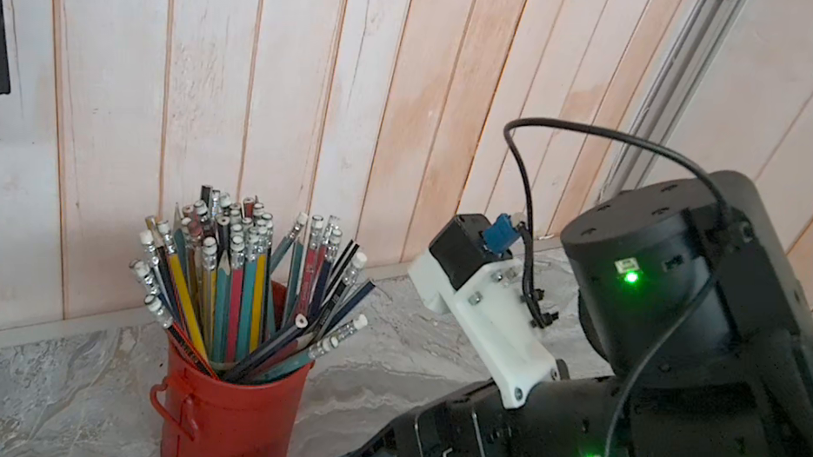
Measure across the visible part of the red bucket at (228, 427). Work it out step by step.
Physical size ~ 8.4 cm
Edge pixels: (162, 417), (289, 439)
Apparent size = sqrt((289 - 162)**2 + (439 - 417)**2) = 129 px
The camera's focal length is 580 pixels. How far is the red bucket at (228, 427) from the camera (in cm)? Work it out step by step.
Depth = focal length * physical size / apparent size = 580 * 8.4 / 129 = 37.8 cm
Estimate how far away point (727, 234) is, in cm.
20.1
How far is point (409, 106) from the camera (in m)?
0.592
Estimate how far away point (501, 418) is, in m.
0.274
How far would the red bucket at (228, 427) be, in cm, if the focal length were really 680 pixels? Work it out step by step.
Depth = focal length * physical size / apparent size = 680 * 8.4 / 129 = 44.3 cm
